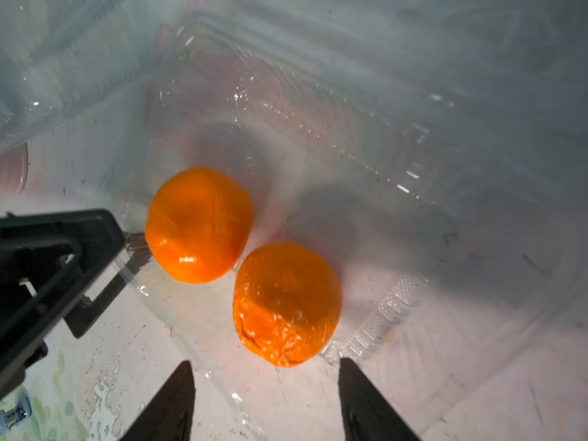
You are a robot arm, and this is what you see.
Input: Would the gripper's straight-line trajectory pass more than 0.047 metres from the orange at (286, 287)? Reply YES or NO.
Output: NO
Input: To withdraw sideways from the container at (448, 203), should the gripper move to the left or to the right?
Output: Left
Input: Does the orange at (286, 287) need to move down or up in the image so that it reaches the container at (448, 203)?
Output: Up
